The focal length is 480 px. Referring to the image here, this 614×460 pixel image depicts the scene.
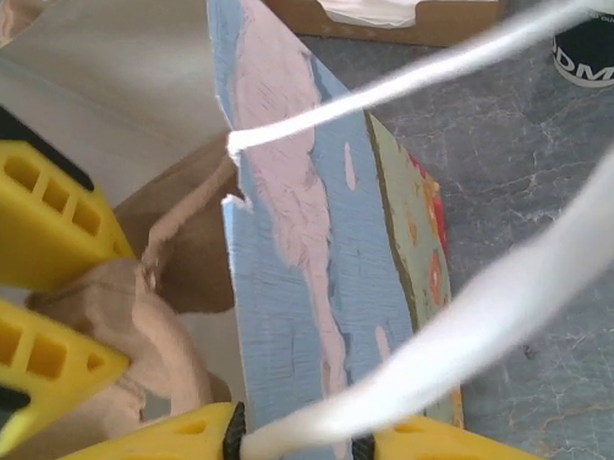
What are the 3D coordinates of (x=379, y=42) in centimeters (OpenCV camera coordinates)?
(6.7, -17.3, 44.5)

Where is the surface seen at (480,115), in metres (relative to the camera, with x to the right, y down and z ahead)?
(0.142, -0.094, 0.396)

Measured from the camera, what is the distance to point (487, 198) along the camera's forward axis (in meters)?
0.376

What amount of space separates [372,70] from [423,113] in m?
0.066

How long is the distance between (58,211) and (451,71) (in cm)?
35.9

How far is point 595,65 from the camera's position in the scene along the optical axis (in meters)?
0.347

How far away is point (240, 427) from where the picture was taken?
0.084 metres

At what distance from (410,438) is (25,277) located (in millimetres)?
136

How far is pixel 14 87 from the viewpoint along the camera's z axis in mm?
211

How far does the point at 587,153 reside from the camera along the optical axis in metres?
0.363

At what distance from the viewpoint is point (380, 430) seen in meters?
0.077

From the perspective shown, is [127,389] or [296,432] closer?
[296,432]

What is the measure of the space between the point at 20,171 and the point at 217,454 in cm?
11.3

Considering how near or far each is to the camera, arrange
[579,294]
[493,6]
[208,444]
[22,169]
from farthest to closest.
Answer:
[493,6], [579,294], [22,169], [208,444]

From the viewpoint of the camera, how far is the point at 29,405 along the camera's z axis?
4.30 inches

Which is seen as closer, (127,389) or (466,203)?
(127,389)

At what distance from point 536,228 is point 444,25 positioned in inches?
7.08

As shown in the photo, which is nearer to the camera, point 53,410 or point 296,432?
point 296,432

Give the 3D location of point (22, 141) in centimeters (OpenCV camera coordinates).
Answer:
(-8.5, -2.7, 14.1)

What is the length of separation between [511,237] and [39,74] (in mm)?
321

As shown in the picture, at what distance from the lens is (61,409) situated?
0.123 meters

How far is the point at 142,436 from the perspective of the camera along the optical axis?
75mm

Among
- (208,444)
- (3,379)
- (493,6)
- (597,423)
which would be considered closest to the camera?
(208,444)
